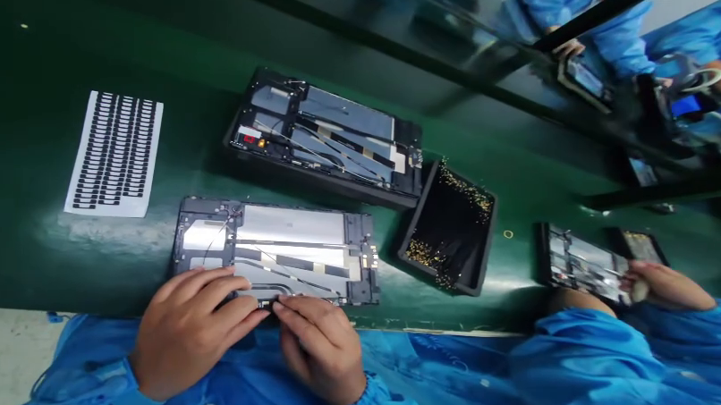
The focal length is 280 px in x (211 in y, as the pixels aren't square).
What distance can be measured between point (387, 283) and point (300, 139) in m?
0.28

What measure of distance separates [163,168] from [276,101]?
164mm

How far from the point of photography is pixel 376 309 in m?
0.38

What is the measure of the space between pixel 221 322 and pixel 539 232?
63.9 centimetres

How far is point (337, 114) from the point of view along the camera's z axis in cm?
35.4

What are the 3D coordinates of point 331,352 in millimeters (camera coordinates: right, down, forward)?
(-26, 179, 251)

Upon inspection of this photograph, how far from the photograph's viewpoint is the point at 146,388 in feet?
0.55

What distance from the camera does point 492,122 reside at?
86.5cm

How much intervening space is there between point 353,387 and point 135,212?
31.6cm

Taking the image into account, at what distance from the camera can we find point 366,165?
352 millimetres

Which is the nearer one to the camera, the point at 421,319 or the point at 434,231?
the point at 421,319

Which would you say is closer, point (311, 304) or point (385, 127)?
point (311, 304)

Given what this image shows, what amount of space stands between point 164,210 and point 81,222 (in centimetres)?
7.9

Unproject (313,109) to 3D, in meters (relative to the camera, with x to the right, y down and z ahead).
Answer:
(-0.057, -0.145, 0.333)

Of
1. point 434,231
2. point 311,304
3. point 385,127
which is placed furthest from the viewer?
point 434,231

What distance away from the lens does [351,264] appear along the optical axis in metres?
0.36

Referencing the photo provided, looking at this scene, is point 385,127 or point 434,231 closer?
point 385,127

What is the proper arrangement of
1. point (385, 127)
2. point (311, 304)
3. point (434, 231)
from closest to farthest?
point (311, 304), point (385, 127), point (434, 231)

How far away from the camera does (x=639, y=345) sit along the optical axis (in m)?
0.45

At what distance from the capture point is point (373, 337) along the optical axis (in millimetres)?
651

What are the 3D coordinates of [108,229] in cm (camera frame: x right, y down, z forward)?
(-24.7, 3.6, 22.0)

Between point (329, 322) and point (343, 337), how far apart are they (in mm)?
21

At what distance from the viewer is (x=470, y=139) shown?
787 millimetres
